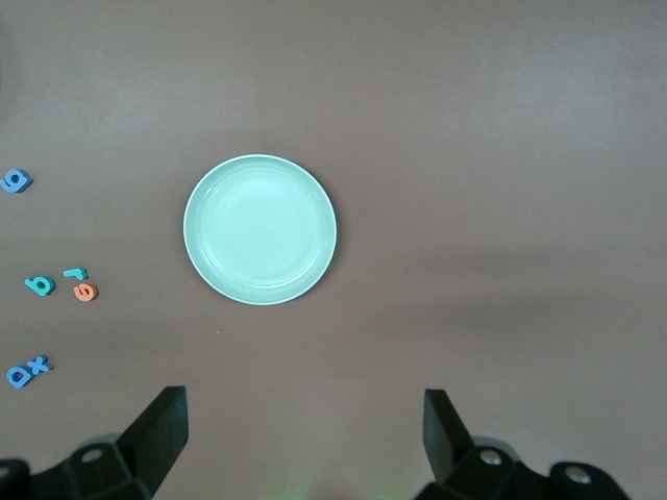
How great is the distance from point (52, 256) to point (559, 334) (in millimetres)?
730

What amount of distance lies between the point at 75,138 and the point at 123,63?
0.12 meters

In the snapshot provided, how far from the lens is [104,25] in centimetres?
49.5

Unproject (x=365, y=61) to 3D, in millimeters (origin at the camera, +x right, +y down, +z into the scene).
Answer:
(37, -240, 508)

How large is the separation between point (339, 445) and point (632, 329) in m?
0.47

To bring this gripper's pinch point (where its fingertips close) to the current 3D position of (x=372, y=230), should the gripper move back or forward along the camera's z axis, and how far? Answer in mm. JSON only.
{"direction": "forward", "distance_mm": 389}

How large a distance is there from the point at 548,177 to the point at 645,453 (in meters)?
0.47

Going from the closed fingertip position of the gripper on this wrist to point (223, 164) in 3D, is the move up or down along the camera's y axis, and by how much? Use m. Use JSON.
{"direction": "up", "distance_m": 0.170}

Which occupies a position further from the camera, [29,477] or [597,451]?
[597,451]

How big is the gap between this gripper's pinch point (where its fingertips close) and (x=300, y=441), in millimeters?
513

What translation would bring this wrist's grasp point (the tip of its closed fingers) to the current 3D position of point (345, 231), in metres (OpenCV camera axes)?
(0.024, -0.087, 0.389)

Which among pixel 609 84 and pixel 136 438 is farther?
pixel 609 84

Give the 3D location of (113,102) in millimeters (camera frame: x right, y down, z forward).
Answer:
(-287, -192, 514)

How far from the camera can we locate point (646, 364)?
59.6 cm

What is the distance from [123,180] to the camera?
1.753ft

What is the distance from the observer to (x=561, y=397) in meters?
0.61

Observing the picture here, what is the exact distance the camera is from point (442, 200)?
1.790ft

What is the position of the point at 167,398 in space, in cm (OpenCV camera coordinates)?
(-5.8, 5.0, 13.7)

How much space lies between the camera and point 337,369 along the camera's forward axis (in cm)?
59.4

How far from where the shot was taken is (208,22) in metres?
0.50

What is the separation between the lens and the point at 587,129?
0.53m

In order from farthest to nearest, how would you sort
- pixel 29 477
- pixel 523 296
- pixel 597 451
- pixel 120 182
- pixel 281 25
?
pixel 597 451
pixel 523 296
pixel 120 182
pixel 281 25
pixel 29 477

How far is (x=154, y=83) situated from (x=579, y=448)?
2.667 ft

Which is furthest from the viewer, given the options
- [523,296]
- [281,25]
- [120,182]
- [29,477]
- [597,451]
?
[597,451]

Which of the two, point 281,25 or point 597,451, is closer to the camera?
point 281,25

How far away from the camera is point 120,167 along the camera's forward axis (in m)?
0.53

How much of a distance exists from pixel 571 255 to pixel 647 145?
17.3 cm
